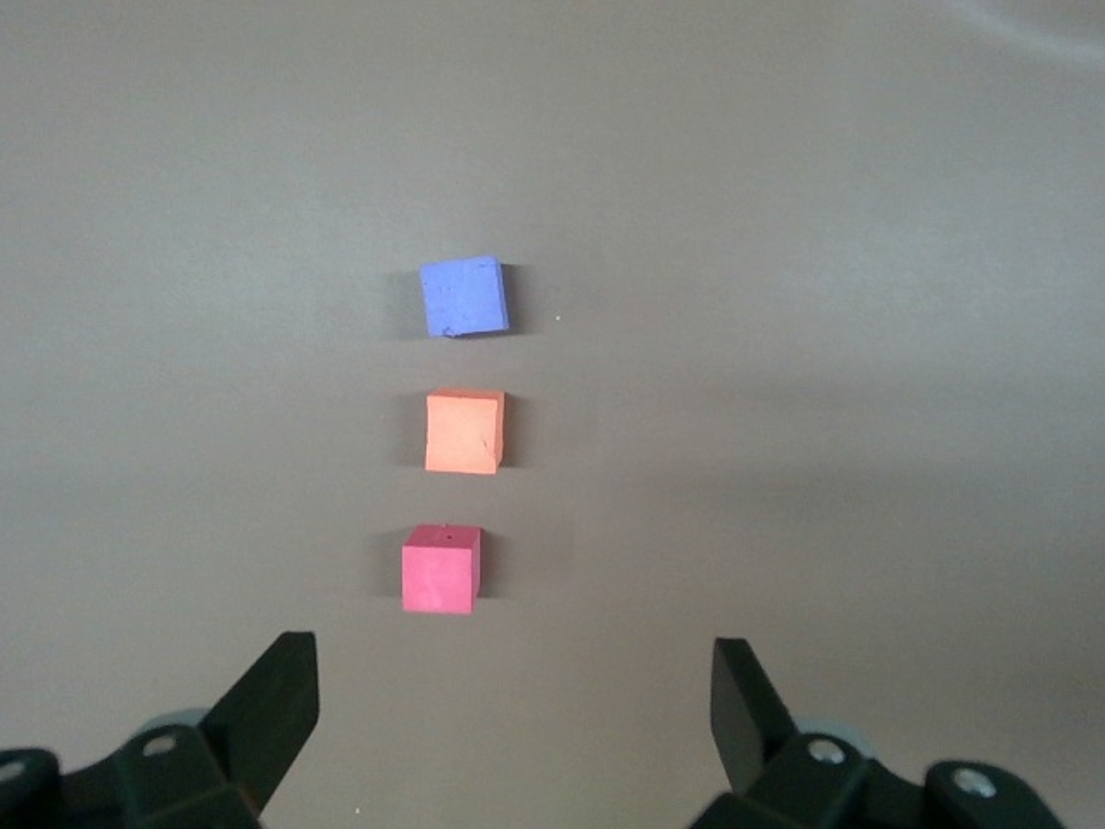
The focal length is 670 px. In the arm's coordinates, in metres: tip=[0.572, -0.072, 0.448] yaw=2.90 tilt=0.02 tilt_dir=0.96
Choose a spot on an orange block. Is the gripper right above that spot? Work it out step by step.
Orange block: at (461, 415)
Spot straight below the gripper: (550, 437)
Error right in the picture ≈ -0.072 m
Error up in the picture ≈ 0.028 m
Picture right, in the arm's axes = (cos(yaw), sin(yaw)) = (cos(2.90), sin(2.90)) = (-0.971, 0.239)
Picture up, in the arm's axes = (-sin(yaw), cos(yaw)) = (-0.239, -0.971)
Move = error right * picture right + error up * picture up = -0.072 * (-0.971, 0.239) + 0.028 * (-0.239, -0.971) = (0.063, -0.044) m
Target = tip + move = (0.572, -0.072) + (0.063, -0.044) = (0.635, -0.116) m
Distance to move = sqrt(0.063^2 + (-0.044)^2) = 0.077 m
Lined up (within 0.02 m)? 0.077 >= 0.02, so no
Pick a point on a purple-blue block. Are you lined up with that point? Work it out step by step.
Purple-blue block: at (461, 289)
Spot straight below the gripper: (550, 437)
Error right in the picture ≈ -0.068 m
Error up in the picture ≈ 0.130 m
Picture right, in the arm's axes = (cos(yaw), sin(yaw)) = (cos(2.90), sin(2.90)) = (-0.971, 0.239)
Picture up, in the arm's axes = (-sin(yaw), cos(yaw)) = (-0.239, -0.971)
Move = error right * picture right + error up * picture up = -0.068 * (-0.971, 0.239) + 0.130 * (-0.239, -0.971) = (0.035, -0.142) m
Target = tip + move = (0.572, -0.072) + (0.035, -0.142) = (0.607, -0.214) m
Distance to move = sqrt(0.035^2 + (-0.142)^2) = 0.146 m
Lined up (within 0.02 m)? 0.146 >= 0.02, so no
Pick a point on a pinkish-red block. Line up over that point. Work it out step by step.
Pinkish-red block: at (439, 551)
Spot straight below the gripper: (550, 437)
Error right in the picture ≈ -0.095 m
Error up in the picture ≈ -0.089 m
Picture right, in the arm's axes = (cos(yaw), sin(yaw)) = (cos(2.90), sin(2.90)) = (-0.971, 0.239)
Picture up, in the arm's axes = (-sin(yaw), cos(yaw)) = (-0.239, -0.971)
Move = error right * picture right + error up * picture up = -0.095 * (-0.971, 0.239) + (-0.089) * (-0.239, -0.971) = (0.114, 0.064) m
Target = tip + move = (0.572, -0.072) + (0.114, 0.064) = (0.686, -0.008) m
Distance to move = sqrt(0.114^2 + 0.064^2) = 0.131 m
Lined up before moving (within 0.02 m)? 0.131 >= 0.02, so no
